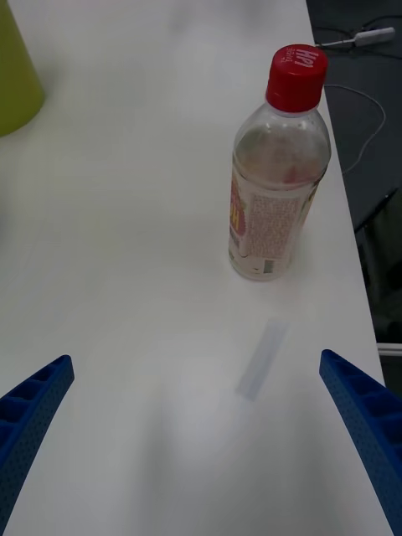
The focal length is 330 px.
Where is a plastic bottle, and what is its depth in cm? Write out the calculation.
Position in the image: (277, 180)
Edges: (234, 143), (321, 178)
Span in the image = √((321 − 234)² + (178 − 143)²) = 94 px
True span ≈ 6.3 cm
Depth = focal length × true span / span in the image = 330 × 6.3 / 94 = 22.1 cm
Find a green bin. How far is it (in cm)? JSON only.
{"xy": [15, 76], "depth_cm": 43.7}
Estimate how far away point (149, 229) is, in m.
0.382
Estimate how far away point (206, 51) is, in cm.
54.0
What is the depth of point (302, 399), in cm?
29.0
